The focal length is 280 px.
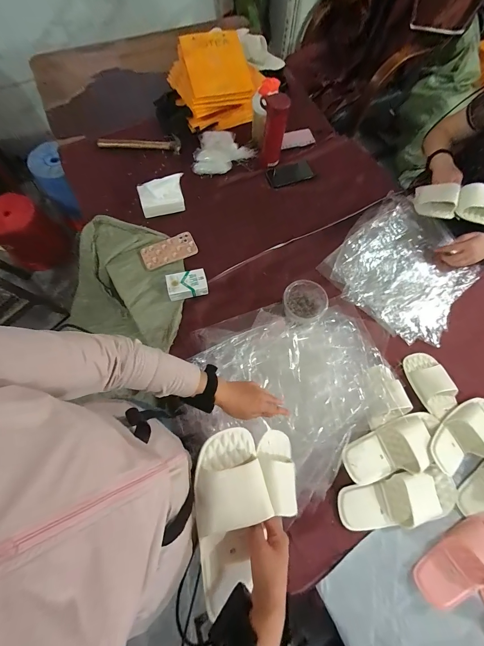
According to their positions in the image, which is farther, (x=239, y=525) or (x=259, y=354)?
(x=259, y=354)

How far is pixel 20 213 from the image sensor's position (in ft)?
3.875

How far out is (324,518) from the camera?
619 millimetres

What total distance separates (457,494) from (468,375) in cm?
28.8

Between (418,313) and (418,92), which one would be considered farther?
(418,92)

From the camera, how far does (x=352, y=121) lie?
1.407 m

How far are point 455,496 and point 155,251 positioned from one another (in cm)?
96.8

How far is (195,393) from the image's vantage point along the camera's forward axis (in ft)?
1.583

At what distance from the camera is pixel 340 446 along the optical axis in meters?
0.618

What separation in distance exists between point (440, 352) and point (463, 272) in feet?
0.876

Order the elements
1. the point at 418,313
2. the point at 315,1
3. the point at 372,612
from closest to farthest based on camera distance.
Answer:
the point at 372,612
the point at 418,313
the point at 315,1

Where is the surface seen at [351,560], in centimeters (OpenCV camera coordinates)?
(23.9, 51.5, 60.4)

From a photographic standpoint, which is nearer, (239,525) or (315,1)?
(239,525)

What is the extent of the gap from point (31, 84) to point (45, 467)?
1750mm

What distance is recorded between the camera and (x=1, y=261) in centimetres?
131.0

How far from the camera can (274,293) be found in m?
0.786

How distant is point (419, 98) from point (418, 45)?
0.301 metres

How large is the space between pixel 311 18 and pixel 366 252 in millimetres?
1454

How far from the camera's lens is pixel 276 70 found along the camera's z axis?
1.078 metres

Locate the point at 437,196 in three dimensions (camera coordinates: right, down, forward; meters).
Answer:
(0.563, -0.364, 0.800)

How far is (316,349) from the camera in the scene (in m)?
0.708

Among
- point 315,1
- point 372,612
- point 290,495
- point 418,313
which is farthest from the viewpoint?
point 315,1

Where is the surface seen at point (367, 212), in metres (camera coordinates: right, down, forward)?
(0.400, -0.349, 0.881)
